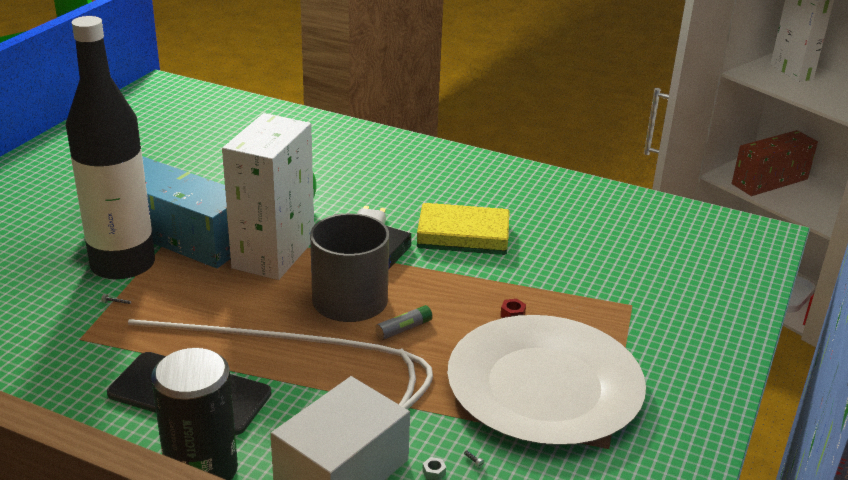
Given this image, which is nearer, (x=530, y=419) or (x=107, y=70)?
(x=530, y=419)

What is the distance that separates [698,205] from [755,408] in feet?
1.337

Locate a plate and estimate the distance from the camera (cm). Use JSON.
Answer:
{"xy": [546, 379], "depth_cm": 107.3}

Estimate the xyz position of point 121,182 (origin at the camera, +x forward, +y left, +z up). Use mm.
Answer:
(1143, 335, 64)

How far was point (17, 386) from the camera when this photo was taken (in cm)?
104.4

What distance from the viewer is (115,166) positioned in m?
1.129

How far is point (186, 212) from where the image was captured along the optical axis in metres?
1.210

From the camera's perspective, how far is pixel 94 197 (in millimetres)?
1146

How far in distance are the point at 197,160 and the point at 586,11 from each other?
259.2 cm

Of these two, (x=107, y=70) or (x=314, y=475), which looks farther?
(x=107, y=70)

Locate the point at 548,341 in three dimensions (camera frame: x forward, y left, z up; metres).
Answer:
(1.122, -0.135, -0.110)

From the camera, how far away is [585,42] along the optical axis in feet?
11.534

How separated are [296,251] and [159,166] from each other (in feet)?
0.691

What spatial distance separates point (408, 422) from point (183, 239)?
0.432 metres

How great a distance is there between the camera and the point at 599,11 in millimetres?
3775

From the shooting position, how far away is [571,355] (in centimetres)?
110.8

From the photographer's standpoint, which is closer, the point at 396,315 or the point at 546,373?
the point at 546,373

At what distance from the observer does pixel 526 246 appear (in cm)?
129.5
